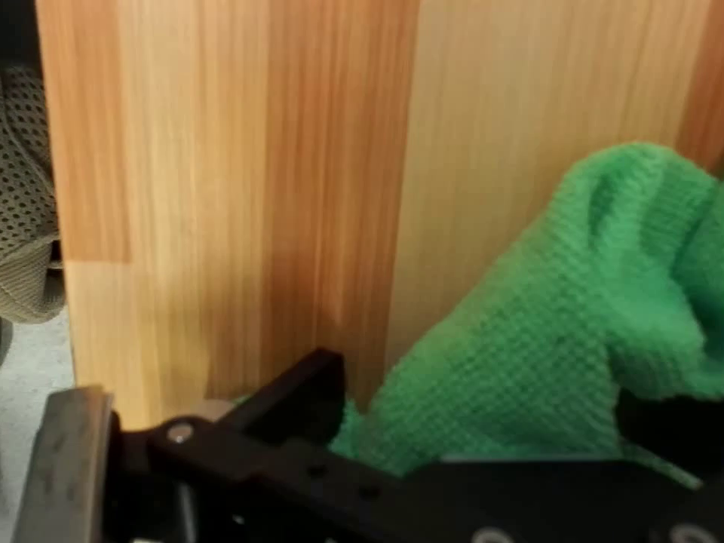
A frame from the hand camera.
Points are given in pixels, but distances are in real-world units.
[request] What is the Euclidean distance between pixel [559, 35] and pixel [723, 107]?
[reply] 0.041 metres
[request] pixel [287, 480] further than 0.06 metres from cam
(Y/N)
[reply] Y
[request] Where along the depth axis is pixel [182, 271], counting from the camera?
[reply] 0.137 metres
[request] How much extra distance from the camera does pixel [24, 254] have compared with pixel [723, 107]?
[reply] 0.497 metres
